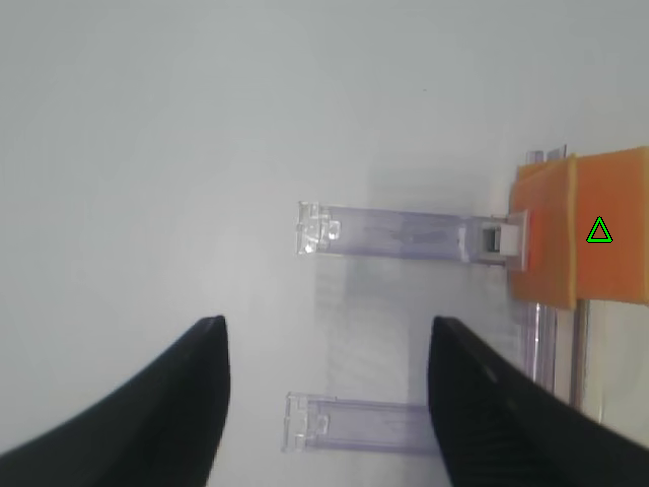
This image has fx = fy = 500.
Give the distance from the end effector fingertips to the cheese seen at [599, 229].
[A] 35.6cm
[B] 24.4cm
[B] 24.4cm
